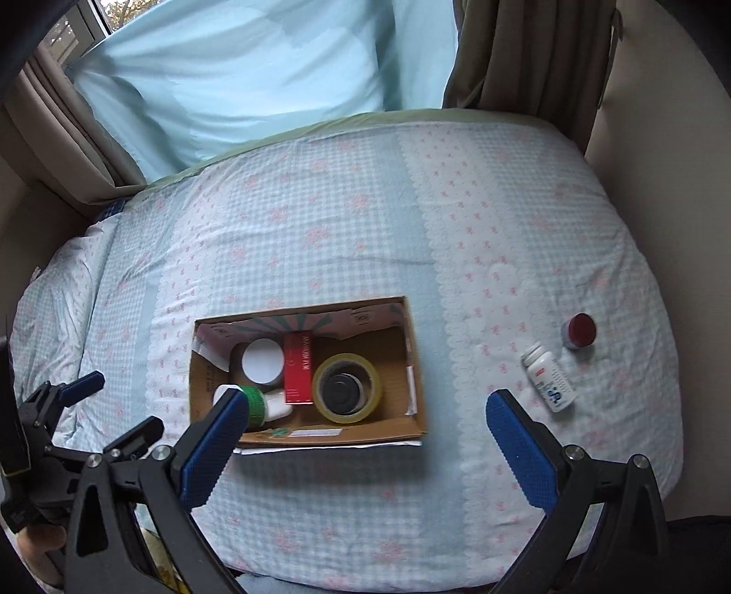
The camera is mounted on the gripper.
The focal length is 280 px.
1. Please determine how far apart the small red-capped jar at (579,330) and the cardboard box at (423,423) are. I need it in meters.
Approximately 0.288m
2. Please determine how far apart the white pill bottle at (547,377) and the yellow tape roll at (350,387) are. I need it in meters.
Approximately 0.277m
3. Please determine how far apart the red carton at (299,368) and the white-lidded jar at (262,362) are. I need it in meters.
Approximately 0.060m
